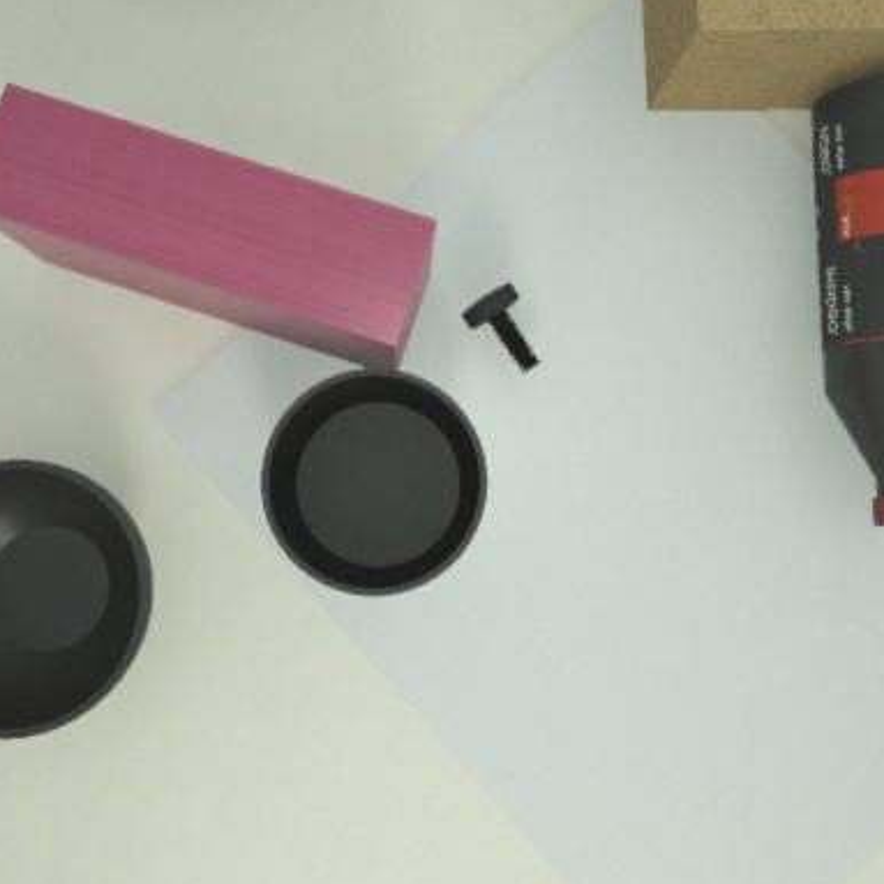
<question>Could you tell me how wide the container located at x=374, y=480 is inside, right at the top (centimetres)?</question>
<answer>8.7</answer>
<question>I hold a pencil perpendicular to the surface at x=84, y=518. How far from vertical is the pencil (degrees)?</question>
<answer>41</answer>
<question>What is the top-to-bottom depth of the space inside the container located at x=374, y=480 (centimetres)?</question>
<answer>7.0</answer>
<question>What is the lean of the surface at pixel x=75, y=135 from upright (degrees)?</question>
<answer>90</answer>
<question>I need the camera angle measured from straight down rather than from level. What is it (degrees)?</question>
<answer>4</answer>
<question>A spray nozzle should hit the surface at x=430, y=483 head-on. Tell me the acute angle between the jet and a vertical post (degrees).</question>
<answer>0</answer>
